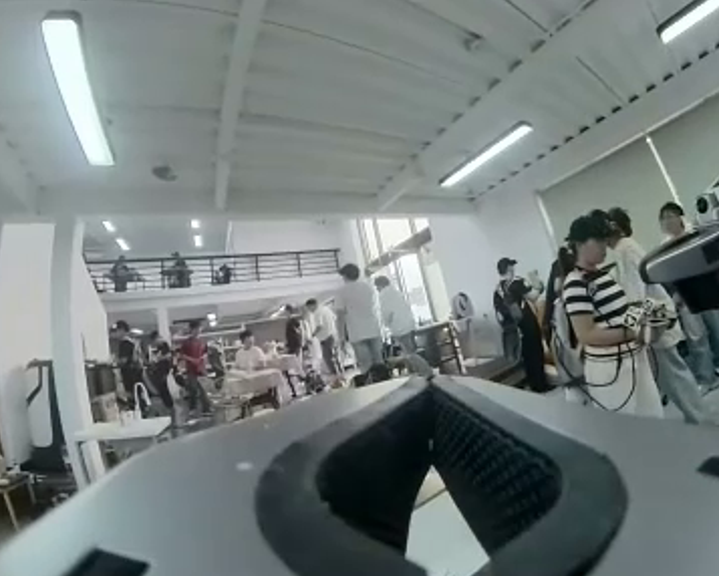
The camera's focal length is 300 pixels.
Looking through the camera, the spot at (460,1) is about 46.1 in away.
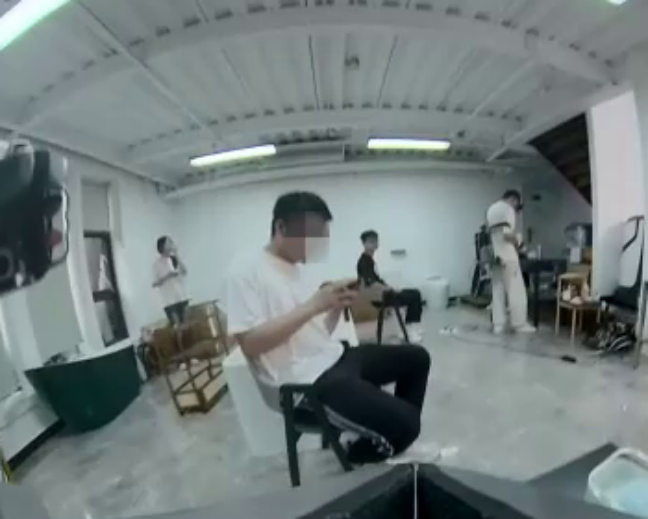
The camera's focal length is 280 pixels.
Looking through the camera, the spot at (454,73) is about 105.5 in away.
